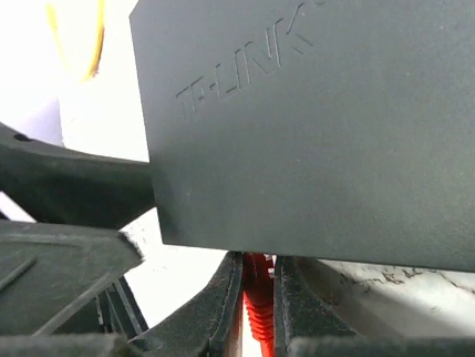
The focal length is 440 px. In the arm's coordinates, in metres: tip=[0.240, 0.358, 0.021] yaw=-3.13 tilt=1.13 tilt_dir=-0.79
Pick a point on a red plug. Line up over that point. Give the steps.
Red plug: pixel (258, 283)
Spot straight below the gripper: (264, 262)
Offset right in the image ≈ 0.003 m
Offset up in the image ≈ -0.005 m
Image right, in the arm's axes = (cos(yaw), sin(yaw)) = (cos(-3.13), sin(-3.13)) = (-1.000, -0.012)
Image up, in the arm's axes = (-sin(yaw), cos(yaw)) = (0.012, -1.000)
Move = offset right × image right + offset up × image up = 0.003 × (-1.000, -0.012) + (-0.005) × (0.012, -1.000) = (-0.003, 0.005) m
New position = tip + move = (0.240, 0.358) + (-0.003, 0.005) = (0.237, 0.363) m
Distance to move = √((-0.003)² + 0.005²) = 0.006 m
Lined up already (within 0.02 m)? 0.006 < 0.02, so yes
